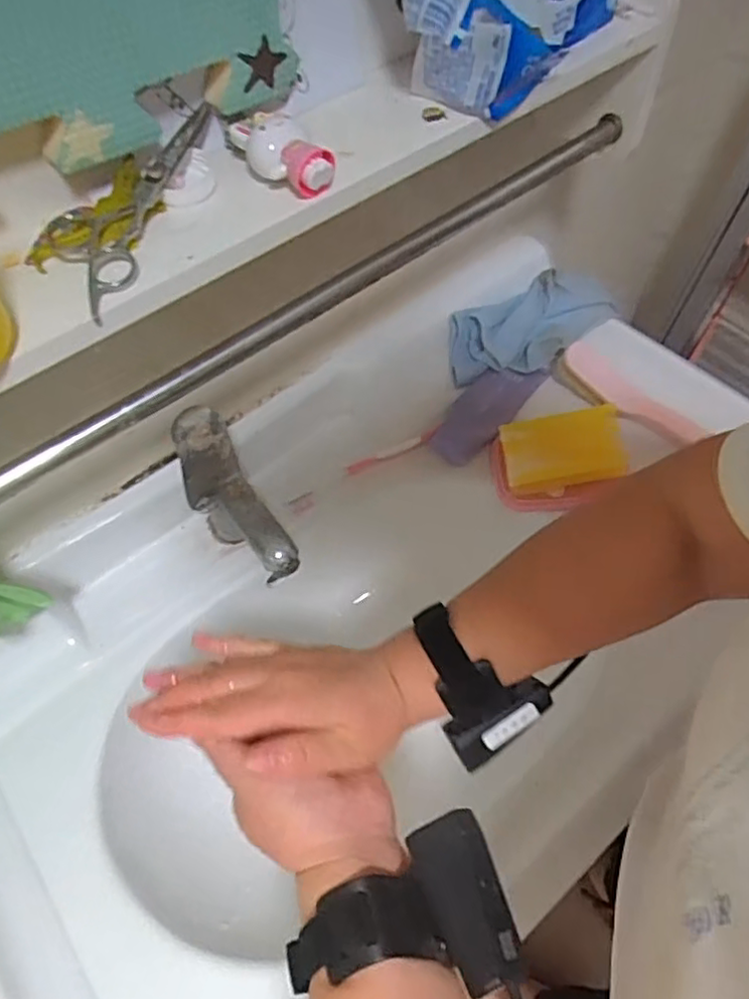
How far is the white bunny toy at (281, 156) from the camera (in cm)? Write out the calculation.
Edges: (236, 121), (325, 192)
Real size: about 6.6 cm
Size in the image = sqrt((325 - 236)^2 + (192 - 121)^2) = 114 px
Focal length: about 650 px
Depth = focal length * real size / size in the image = 650 * 6.6 / 114 = 37.6 cm
